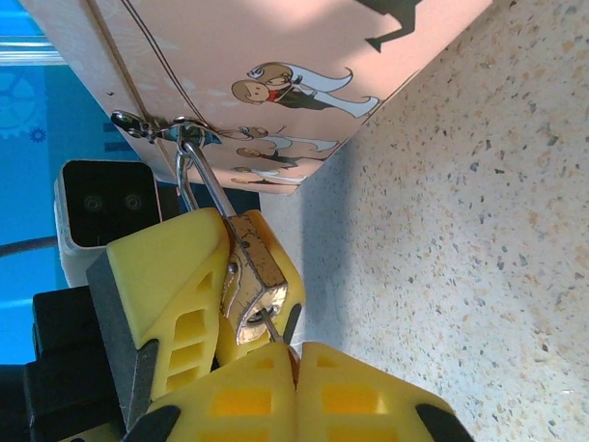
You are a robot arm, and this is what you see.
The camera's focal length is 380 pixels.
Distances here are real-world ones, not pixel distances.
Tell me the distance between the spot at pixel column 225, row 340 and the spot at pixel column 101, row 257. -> 1.9 inches.
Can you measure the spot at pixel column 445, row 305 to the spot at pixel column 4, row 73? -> 37.5 inches.
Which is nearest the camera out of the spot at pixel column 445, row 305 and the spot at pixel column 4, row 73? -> The spot at pixel column 445, row 305.
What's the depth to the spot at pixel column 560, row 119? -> 3.9 inches.
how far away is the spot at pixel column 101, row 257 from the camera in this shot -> 4.6 inches.
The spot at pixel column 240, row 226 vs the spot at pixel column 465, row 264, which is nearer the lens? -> The spot at pixel column 240, row 226.
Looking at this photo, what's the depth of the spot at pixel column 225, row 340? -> 4.9 inches.
